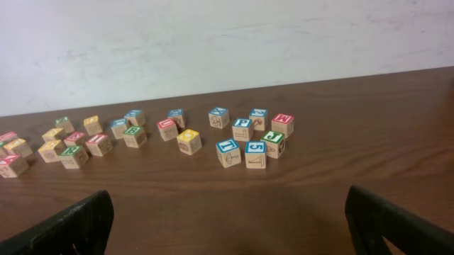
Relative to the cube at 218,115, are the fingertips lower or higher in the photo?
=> lower
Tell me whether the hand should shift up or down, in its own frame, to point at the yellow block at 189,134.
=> down
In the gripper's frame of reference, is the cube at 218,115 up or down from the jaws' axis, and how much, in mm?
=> 96 down
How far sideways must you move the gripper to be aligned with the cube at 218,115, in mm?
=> 15 to the left
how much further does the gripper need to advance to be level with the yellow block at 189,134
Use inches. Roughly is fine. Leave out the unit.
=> 11
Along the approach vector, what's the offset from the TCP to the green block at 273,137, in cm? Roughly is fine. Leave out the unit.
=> 25
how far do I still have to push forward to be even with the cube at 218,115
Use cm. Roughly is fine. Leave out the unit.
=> 34
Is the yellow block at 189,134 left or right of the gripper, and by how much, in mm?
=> 63 to the left
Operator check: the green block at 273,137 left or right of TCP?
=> right
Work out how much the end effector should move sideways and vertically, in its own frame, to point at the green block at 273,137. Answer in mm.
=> 75 to the right, 95 down
